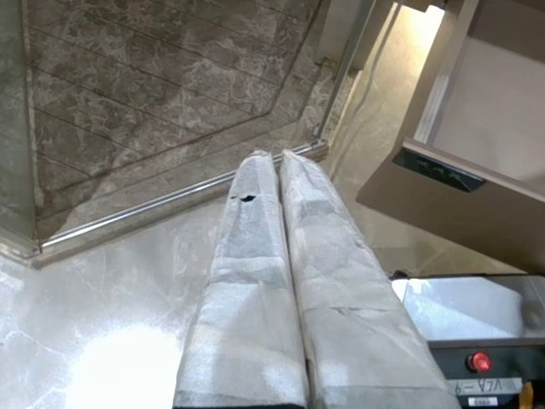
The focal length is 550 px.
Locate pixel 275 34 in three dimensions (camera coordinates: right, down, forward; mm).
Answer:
(3, -333, 1088)

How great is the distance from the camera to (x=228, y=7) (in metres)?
1.094

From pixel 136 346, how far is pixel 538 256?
618 millimetres

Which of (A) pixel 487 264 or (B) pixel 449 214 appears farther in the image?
(A) pixel 487 264

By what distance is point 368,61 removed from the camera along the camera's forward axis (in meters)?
1.107

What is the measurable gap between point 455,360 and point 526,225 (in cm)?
19.6

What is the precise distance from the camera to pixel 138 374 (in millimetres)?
899

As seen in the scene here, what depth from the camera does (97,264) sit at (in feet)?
3.092

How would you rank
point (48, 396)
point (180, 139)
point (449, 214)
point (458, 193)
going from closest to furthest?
point (458, 193)
point (449, 214)
point (48, 396)
point (180, 139)

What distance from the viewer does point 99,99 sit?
3.300ft

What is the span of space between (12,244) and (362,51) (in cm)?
67.1

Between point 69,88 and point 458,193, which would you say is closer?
point 458,193

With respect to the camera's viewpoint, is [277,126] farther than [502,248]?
Yes

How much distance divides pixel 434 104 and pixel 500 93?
20.8 centimetres

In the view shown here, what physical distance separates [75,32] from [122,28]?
9.1cm

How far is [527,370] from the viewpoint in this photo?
73.9 centimetres

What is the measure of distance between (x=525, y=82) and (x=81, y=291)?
773 mm

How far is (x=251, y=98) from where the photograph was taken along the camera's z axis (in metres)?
1.043

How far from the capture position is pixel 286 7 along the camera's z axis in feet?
3.642

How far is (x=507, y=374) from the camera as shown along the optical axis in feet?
2.409

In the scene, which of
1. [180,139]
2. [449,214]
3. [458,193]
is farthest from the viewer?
[180,139]

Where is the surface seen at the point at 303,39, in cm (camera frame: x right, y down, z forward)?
(5.7, -32.3, 109.2)

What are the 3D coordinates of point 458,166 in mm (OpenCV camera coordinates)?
(188, -38, 581)
